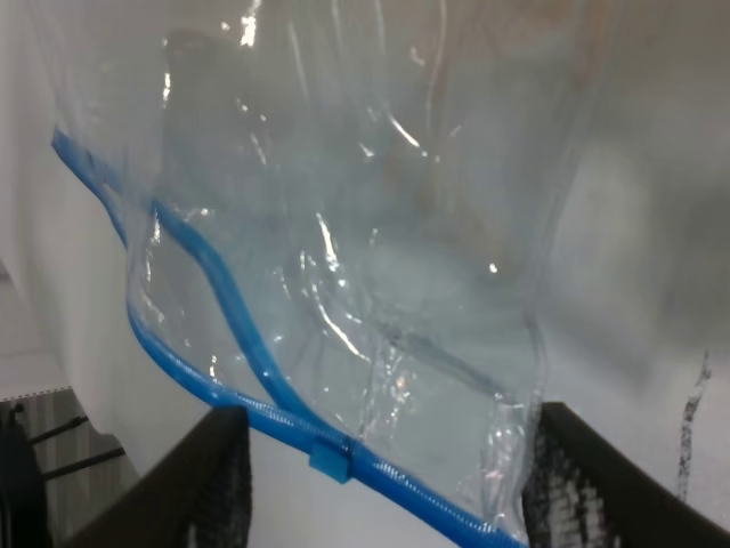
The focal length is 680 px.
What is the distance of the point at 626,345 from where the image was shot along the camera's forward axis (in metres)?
0.146

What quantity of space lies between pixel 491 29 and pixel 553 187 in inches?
1.71

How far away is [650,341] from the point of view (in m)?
0.142

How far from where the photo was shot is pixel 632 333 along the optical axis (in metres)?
0.145

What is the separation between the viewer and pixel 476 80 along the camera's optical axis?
17.5 cm

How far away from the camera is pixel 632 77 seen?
0.139 metres

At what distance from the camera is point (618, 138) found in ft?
0.469

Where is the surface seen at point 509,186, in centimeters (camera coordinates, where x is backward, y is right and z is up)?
(-16.9, 3.6, 2.3)

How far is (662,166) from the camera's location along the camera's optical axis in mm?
137

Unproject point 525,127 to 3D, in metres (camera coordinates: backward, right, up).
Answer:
(-0.164, 0.039, 0.036)

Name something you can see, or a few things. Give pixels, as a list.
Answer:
- small blue slider (331,458)

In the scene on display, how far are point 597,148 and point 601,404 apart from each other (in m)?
0.056

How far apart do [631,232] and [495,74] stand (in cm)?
5.3

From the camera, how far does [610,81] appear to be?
0.471ft

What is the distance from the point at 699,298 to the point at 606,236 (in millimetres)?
23
